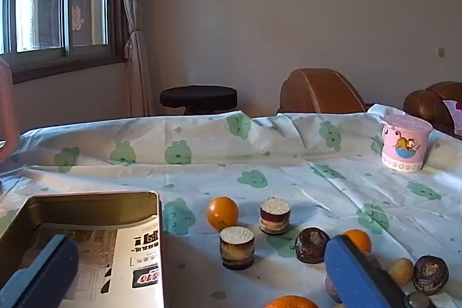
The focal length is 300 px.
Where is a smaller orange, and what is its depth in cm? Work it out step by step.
Position in the image: (221, 211)
Opposite edges: (207, 218), (237, 206)
Apparent span = sqrt((237 - 207)**2 + (218 - 206)**2) = 32 px
Real span ~ 3.5 cm
Depth = focal length * real span / apparent span = 300 * 3.5 / 32 = 32.8 cm
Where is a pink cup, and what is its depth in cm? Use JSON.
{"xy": [406, 134], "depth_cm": 42.5}
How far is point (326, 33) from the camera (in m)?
2.277
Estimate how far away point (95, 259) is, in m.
0.268
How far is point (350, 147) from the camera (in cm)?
52.3
